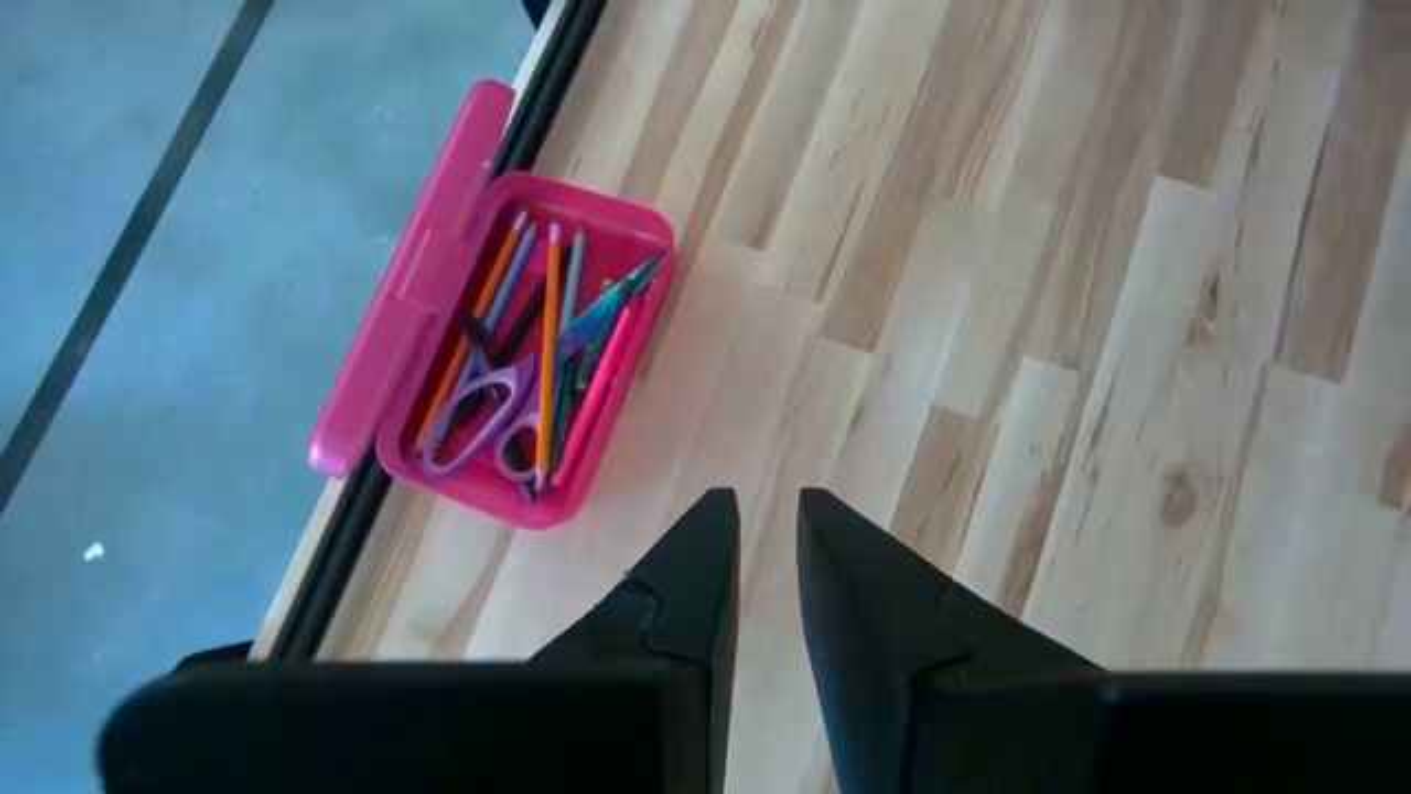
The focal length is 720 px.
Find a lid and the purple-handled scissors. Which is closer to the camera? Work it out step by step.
Lid: at (413, 290), depth ≈ 33.5 cm
Purple-handled scissors: at (512, 378), depth ≈ 46.6 cm
Depths: 33.5 < 46.6
Closer to the camera: lid
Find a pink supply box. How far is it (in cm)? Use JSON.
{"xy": [468, 208], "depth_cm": 36.0}
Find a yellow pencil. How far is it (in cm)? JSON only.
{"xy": [556, 250], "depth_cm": 48.4}
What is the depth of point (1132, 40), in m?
0.48
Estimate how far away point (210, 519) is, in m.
1.39
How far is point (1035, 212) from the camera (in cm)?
46.8
